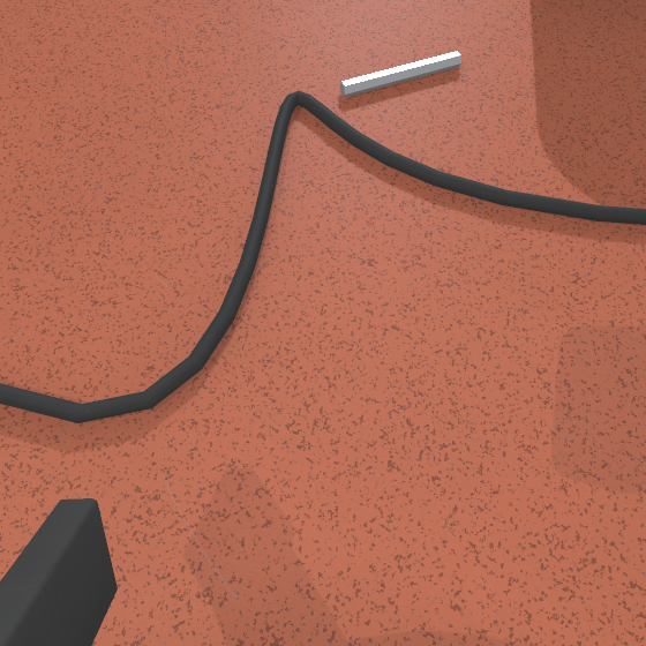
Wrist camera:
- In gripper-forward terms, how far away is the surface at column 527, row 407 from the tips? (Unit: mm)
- 48 mm
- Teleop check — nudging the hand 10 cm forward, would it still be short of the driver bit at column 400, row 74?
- yes
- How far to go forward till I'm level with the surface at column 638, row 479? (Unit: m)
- 0.035 m
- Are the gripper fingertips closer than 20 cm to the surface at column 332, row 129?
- yes
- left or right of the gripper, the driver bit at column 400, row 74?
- right
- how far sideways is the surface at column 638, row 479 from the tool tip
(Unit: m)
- right by 0.068 m
